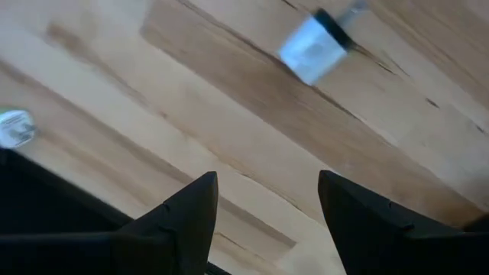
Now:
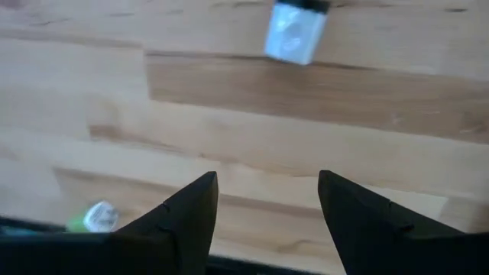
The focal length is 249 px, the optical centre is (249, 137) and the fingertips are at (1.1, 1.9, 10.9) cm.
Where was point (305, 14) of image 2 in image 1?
[331, 42]
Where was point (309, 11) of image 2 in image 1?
[335, 42]
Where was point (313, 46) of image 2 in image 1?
[322, 74]
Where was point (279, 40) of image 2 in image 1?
[298, 51]
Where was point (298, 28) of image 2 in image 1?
[319, 51]
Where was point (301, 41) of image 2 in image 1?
[315, 63]
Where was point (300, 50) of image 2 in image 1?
[310, 70]
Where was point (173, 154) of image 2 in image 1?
[132, 99]
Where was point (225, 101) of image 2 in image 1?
[214, 76]
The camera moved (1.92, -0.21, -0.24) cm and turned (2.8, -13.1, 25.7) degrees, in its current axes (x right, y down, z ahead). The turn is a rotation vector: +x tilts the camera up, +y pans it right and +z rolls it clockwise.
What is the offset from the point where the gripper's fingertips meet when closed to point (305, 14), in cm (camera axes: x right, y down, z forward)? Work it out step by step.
Same point in image 1: (331, 42)
Lens distortion: small
Corrected for the turn = (331, 42) rotated by (-2.8, 13.1, -25.7) degrees = (343, 7)
Parallax in x = 343 - 305 = 38 px
Pixels from centre = 343 - 249 = 94 px
Depth = (focal length * move right - pixels from centre * move ahead) / parallax = (249 * 1.92 - 94 * (-0.24)) / 38 = (478.08 - (-22.56)) / 38 = 500.64 / 38 = 13.2 cm
Right of the camera = (x - centre x) * depth / focal length = (305 - 249) * 13.2 / 249 = 3.0 cm
Down from the camera = (y - centre y) * depth / focal length = (14 - 137) * 13.2 / 249 = -6.5 cm
From the fingertips = (right, down, depth) - fingertips = (3.0, -6.5, 13.2) - (1.1, 1.9, 10.9) = (1.9, -8.4, 2.3) cm
Between the fingers? no
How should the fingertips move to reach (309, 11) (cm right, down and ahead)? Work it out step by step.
Same point in image 1: (335, 42)
Lens distortion: small
Corrected for the turn = (335, 42) rotated by (-2.8, 13.1, -25.7) degrees = (347, 5)
Parallax in x = 347 - 309 = 38 px
Pixels from centre = 347 - 249 = 98 px
Depth = (focal length * move right - pixels from centre * move ahead) / parallax = (249 * 1.92 - 98 * (-0.24)) / 38 = (478.08 - (-23.52)) / 38 = 501.6 / 38 = 13.2 cm
Right of the camera = (x - centre x) * depth / focal length = (309 - 249) * 13.2 / 249 = 3.2 cm
Down from the camera = (y - centre y) * depth / focal length = (11 - 137) * 13.2 / 249 = -6.7 cm
From the fingertips = (right, down, depth) - fingertips = (3.2, -6.7, 13.2) - (1.1, 1.9, 10.9) = (2.1, -8.6, 2.3) cm
Between the fingers? no
